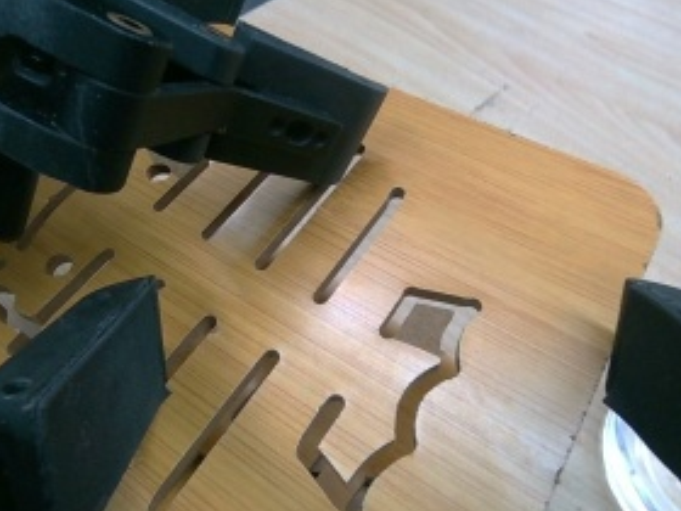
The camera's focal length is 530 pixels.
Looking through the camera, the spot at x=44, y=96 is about 7 cm away.
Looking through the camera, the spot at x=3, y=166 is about 10 cm away.
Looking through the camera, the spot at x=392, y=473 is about 8 cm away.
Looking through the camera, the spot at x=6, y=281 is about 10 cm away.
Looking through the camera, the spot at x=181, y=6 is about 16 cm away.
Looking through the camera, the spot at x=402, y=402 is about 9 cm away.
